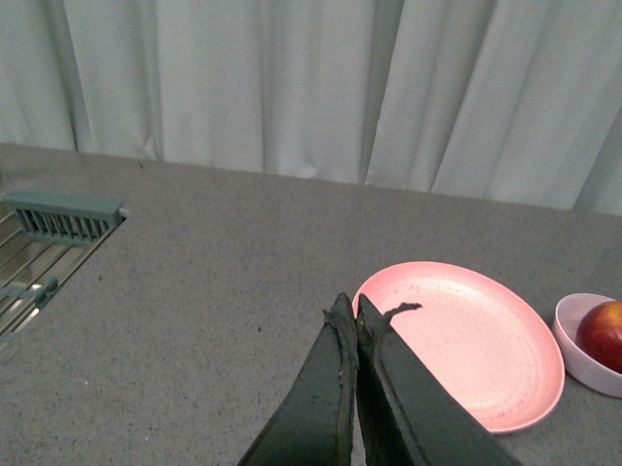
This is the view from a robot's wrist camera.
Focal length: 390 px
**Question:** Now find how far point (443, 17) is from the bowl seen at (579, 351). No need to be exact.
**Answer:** 19 inches

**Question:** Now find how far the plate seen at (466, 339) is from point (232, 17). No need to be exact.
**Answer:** 23 inches

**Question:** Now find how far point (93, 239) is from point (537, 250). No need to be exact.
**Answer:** 29 inches

